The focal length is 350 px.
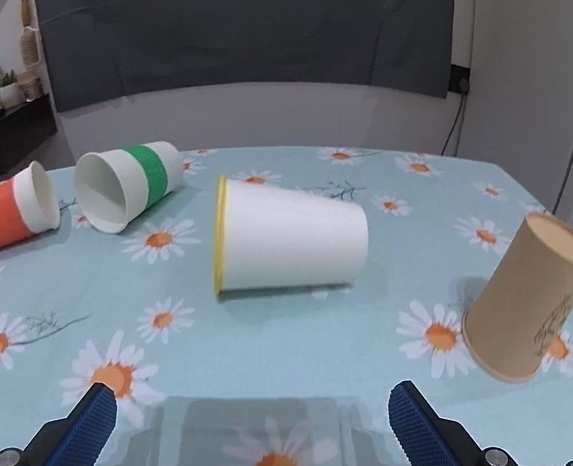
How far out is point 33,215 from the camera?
250mm

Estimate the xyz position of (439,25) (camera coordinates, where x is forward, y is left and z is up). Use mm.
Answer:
(790, -445, 609)

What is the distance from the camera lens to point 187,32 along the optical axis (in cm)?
77.3

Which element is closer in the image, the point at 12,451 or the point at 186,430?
the point at 12,451

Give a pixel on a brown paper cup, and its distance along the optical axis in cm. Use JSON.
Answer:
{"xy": [527, 298], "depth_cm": 15.4}

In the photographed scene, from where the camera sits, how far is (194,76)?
84.4 centimetres

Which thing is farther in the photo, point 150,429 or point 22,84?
point 22,84

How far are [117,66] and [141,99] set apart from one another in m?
0.128

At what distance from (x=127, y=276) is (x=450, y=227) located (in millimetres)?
288

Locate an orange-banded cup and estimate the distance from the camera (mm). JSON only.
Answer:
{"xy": [13, 217], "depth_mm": 242}

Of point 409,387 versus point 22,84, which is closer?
point 409,387

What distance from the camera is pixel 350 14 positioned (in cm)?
77.8

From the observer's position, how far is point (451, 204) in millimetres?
352

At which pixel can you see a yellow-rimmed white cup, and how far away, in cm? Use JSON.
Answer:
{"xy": [289, 242], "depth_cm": 19.5}

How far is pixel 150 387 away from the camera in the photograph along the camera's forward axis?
0.160 metres

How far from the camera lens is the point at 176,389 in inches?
6.33

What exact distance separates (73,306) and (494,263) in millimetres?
343

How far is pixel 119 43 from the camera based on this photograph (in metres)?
0.758

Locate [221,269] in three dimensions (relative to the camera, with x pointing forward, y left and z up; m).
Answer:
(0.189, 0.036, -0.020)

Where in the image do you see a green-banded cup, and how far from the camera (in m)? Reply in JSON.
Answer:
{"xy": [128, 186], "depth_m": 0.256}

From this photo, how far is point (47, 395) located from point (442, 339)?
0.244 metres
